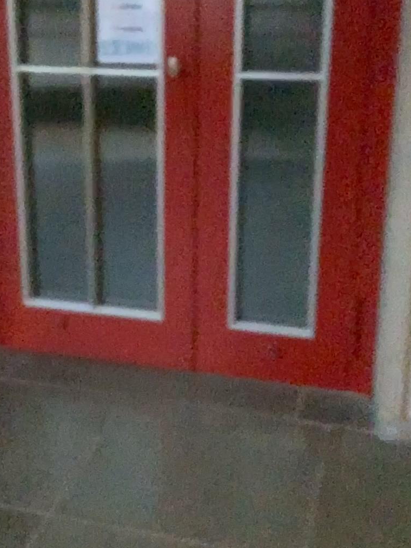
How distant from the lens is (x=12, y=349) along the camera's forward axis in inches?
129

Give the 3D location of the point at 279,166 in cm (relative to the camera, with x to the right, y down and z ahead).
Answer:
(24, -35, 285)

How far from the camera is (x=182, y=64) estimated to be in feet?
9.24

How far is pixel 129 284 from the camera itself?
340 centimetres

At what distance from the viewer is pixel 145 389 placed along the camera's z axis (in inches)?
121

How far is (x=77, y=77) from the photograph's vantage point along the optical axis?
2.94 m

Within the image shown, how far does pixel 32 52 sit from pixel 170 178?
25.9 inches

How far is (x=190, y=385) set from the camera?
122 inches

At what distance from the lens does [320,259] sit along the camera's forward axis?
291 centimetres

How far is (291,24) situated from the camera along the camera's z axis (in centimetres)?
270

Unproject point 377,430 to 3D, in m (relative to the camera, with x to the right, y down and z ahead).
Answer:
(0.53, 0.48, 2.79)

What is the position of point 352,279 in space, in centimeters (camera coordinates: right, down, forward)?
(48, 2, 292)

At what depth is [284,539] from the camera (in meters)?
2.30
